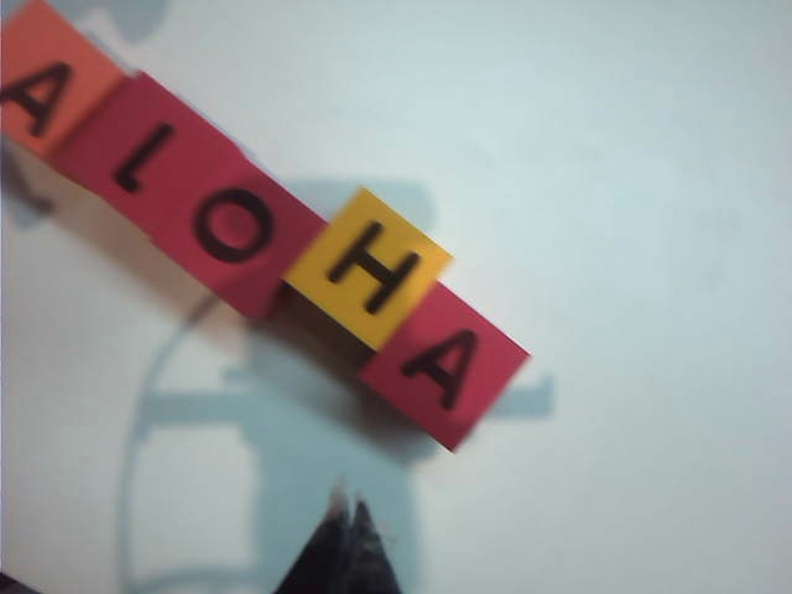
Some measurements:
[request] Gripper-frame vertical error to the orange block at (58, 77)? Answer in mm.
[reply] Up 38 millimetres
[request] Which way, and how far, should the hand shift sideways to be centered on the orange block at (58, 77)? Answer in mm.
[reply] Left 133 millimetres
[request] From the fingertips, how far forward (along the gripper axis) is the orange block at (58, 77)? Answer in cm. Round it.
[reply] Around 17 centimetres
